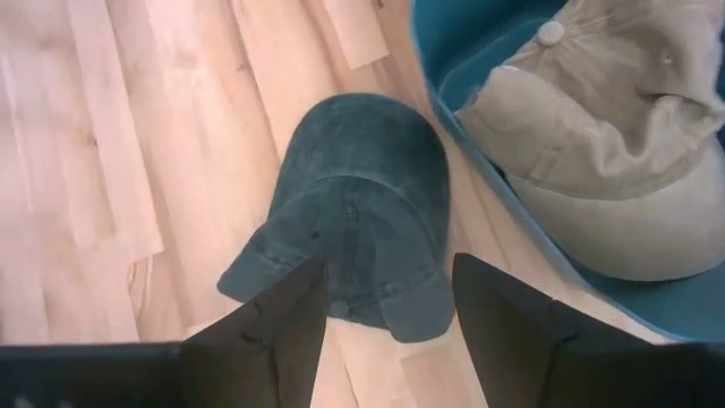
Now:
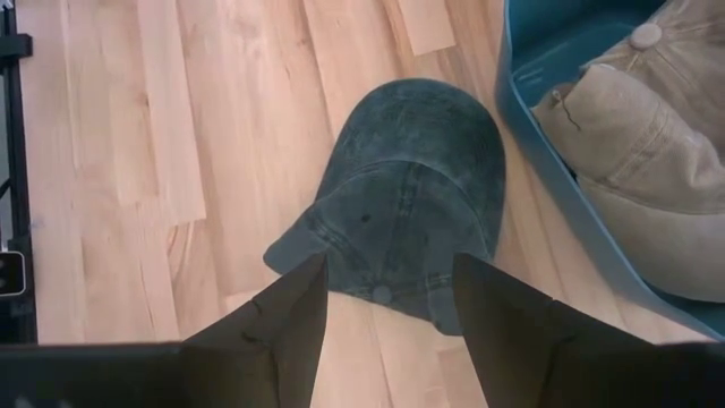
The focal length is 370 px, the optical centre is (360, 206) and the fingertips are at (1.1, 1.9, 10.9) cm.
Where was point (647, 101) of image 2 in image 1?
[549, 98]
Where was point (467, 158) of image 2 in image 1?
[405, 166]
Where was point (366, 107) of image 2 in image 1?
[305, 125]
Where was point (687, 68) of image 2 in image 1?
[592, 60]
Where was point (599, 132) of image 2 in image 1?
[512, 131]
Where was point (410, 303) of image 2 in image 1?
[367, 314]
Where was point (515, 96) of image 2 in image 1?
[439, 103]
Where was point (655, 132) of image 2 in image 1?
[560, 127]
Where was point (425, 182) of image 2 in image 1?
[364, 195]
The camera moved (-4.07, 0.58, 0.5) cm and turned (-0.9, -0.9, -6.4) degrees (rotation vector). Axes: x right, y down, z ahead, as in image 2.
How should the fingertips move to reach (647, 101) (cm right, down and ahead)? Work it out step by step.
Match in image 1: (549, 98)
Lens distortion: small
Without the rotation = (549, 98) rotated by (0.9, 0.9, 6.4) degrees = (569, 113)
Shift in x = 569 - 647 = -78 px
Pixels from centre = 569 - 360 = 209 px
Depth = (focal length · move right - pixels from centre · move ahead) / shift = (370 · (-4.07) - 209 · 0.5) / (-78) = (-1505.9 - 104.5) / (-78) = -1610.4 / (-78) = 20.6 cm
Right of the camera ≈ 16.3 cm
Down from the camera ≈ -5.9 cm
Offset = (right, down, depth) - fingertips = (16.3, -5.9, 20.6) - (1.1, 1.9, 10.9) = (15.2, -7.8, 9.7) cm
Would closing now pinch that exact spot? no
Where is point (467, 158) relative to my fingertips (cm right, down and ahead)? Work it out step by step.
Match in image 1: (405, 166)
Lens distortion: small
Without the rotation = (405, 166) rotated by (0.9, 0.9, 6.4) degrees = (416, 166)
Shift in x = 416 - 467 = -51 px
Pixels from centre = 416 - 360 = 56 px
Depth = (focal length · move right - pixels from centre · move ahead) / shift = (370 · (-4.07) - 56 · 0.5) / (-51) = (-1505.9 - 28) / (-51) = -1533.9 / (-51) = 30.1 cm
Right of the camera = (x - centre x) · depth / focal length = (467 - 360) · 30.1 / 370 = 8.7 cm
Down from the camera = (y - centre y) · depth / focal length = (158 - 206) · 30.1 / 370 = -3.9 cm
Offset = (right, down, depth) - fingertips = (8.7, -3.9, 30.1) - (1.1, 1.9, 10.9) = (7.6, -5.8, 19.2) cm
Would closing now pinch that exact spot? no
